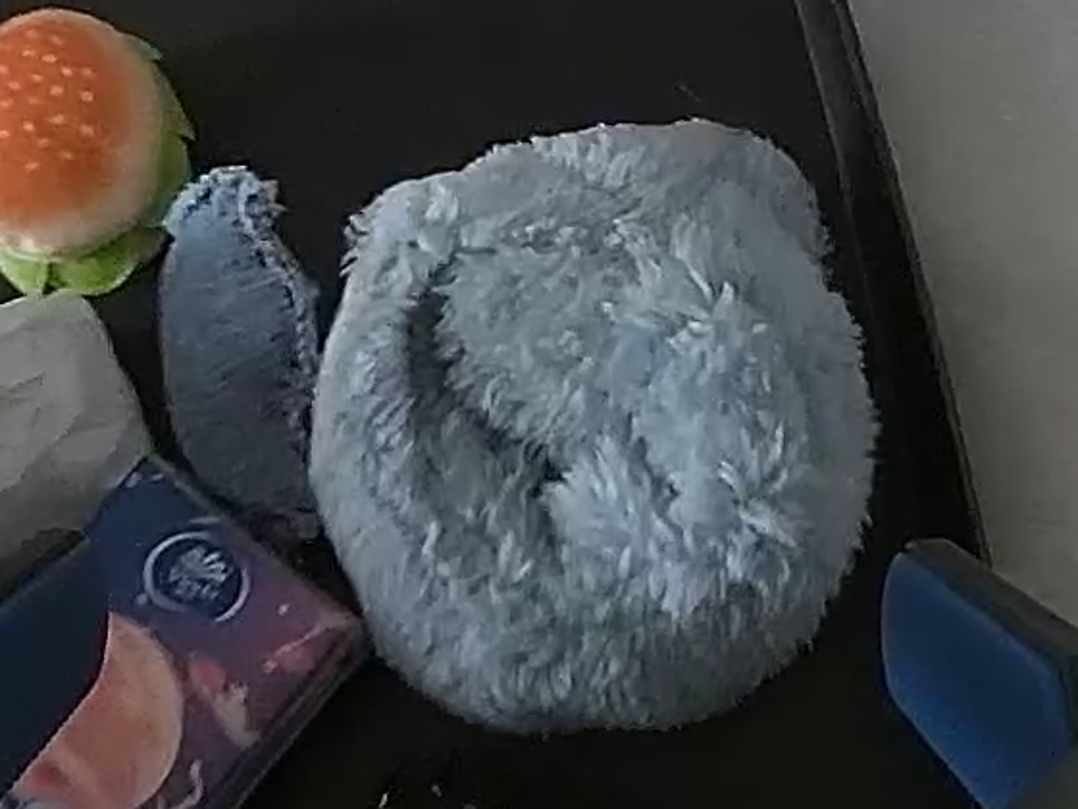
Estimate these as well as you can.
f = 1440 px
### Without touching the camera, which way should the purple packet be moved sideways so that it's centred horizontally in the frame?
right

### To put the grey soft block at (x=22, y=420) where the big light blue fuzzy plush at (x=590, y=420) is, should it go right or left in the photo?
right

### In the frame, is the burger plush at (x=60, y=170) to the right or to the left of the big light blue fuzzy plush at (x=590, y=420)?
left

